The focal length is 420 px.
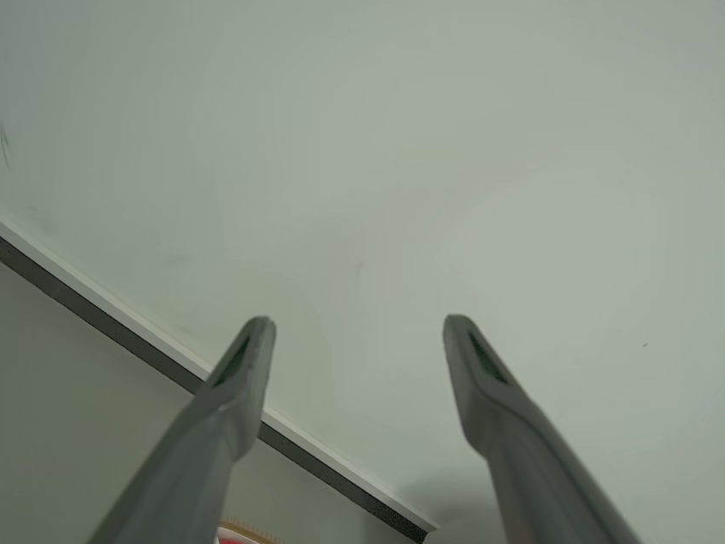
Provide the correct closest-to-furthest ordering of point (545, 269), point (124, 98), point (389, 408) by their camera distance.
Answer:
point (124, 98) → point (545, 269) → point (389, 408)

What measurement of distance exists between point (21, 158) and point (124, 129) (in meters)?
0.159

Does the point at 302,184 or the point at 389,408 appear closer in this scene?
the point at 302,184

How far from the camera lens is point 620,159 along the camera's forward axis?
539mm

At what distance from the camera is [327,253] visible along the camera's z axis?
23.46 inches

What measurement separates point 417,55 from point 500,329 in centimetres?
39.8

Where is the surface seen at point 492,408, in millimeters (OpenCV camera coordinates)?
(23, 25, 75)

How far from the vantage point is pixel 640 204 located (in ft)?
1.841

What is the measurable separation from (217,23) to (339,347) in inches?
18.22

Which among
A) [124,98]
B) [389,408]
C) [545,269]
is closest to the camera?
[124,98]

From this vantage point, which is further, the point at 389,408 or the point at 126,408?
the point at 389,408

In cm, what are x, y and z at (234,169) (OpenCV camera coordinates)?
(-16.7, -13.3, 54.9)

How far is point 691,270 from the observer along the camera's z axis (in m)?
0.598

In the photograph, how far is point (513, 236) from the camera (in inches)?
22.95

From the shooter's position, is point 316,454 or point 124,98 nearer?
point 124,98

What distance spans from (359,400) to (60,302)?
0.505 meters

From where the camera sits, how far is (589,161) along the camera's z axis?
21.31 inches

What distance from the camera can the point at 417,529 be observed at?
2.753ft

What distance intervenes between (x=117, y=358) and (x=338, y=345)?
0.354m

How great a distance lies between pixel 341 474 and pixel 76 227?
0.617 metres

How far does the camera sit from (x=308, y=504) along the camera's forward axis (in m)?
0.726

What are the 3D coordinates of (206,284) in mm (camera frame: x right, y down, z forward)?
(-233, 18, 619)

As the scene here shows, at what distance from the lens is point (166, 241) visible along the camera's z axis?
23.28 inches
